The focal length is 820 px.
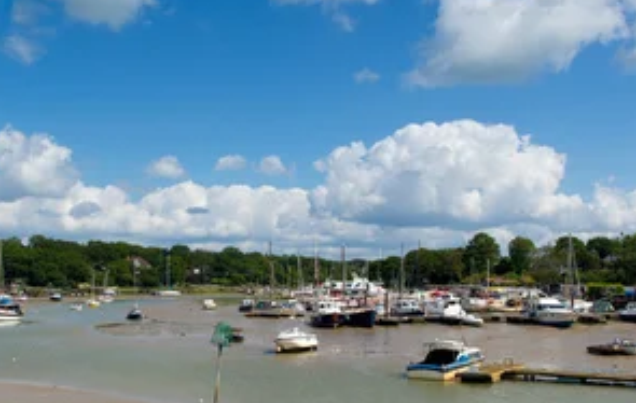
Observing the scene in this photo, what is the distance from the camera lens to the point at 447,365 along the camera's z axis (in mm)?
43899

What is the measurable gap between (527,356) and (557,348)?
26.6 feet

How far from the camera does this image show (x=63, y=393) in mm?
35826

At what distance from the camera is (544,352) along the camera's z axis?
202 ft

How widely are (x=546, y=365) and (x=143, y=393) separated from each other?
85.3ft

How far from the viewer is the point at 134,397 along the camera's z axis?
35.2m

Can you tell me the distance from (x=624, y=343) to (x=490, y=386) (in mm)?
20640

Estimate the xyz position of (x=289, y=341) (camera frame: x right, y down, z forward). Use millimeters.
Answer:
(-2109, 10266, 59534)

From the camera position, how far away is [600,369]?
163ft

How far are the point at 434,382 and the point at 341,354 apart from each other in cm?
1667

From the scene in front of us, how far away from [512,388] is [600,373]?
578 centimetres

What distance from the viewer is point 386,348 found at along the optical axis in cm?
6458

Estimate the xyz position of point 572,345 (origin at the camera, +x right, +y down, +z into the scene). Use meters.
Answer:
(19.97, 11.58, 67.62)

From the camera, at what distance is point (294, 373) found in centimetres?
4653

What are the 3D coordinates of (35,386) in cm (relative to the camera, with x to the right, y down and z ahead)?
(-1360, 898, 3796)

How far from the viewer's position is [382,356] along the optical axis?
57.6m

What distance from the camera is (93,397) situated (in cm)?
3472
